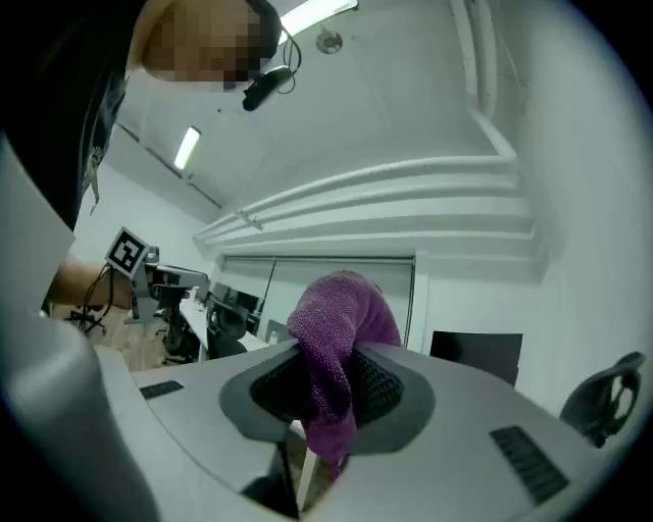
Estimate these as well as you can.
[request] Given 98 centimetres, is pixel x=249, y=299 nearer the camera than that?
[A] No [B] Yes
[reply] A
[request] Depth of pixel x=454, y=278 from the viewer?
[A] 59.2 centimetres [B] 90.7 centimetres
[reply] B
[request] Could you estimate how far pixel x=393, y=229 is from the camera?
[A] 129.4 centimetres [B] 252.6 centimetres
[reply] A
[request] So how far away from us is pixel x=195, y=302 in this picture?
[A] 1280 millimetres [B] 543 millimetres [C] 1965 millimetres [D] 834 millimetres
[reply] C
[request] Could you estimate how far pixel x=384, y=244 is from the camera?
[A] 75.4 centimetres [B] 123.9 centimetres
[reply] B
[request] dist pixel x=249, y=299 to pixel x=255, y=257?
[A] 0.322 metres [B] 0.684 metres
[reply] B
